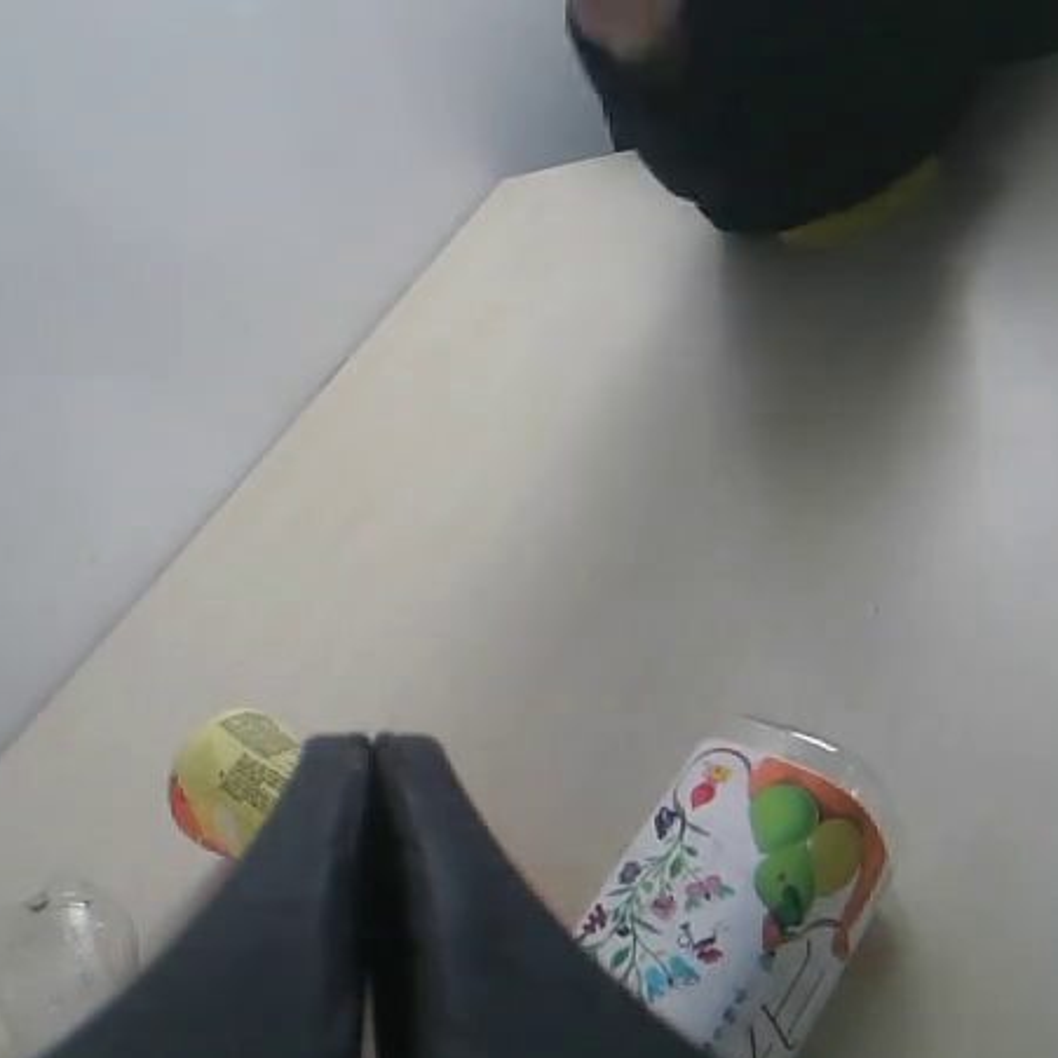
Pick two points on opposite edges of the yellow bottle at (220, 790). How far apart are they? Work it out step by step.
Physical size ≈ 6.3 cm
Endpoints: (192, 842), (262, 715)
Size in pixels = √((262 - 192)² + (842 - 715)²) = 145 px
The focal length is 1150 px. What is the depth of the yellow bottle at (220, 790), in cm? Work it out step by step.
Distance = focal length · physical size / size in pixels = 1150 · 6.3 / 145 = 50.0 cm
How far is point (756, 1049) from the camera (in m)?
0.326
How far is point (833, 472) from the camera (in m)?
0.540
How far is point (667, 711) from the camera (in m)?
0.478
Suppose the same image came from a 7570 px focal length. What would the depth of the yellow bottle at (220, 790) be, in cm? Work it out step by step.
Distance = focal length · physical size / size in pixels = 7570 · 6.3 / 145 = 328.9 cm
